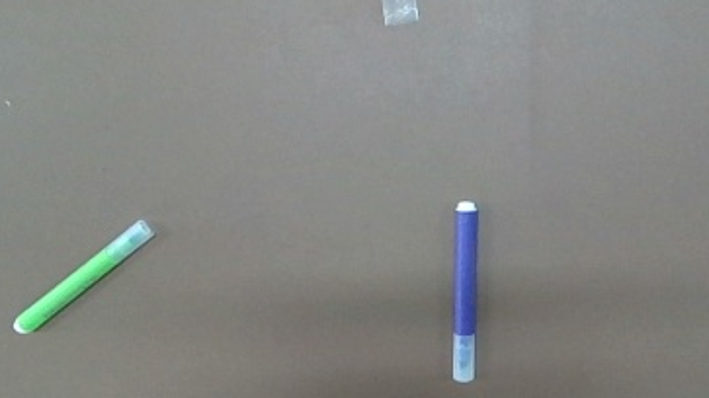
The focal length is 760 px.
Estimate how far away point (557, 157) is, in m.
0.540
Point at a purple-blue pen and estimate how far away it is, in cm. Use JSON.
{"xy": [465, 211], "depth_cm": 54.6}
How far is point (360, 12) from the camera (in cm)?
53.6
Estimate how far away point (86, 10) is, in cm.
55.0
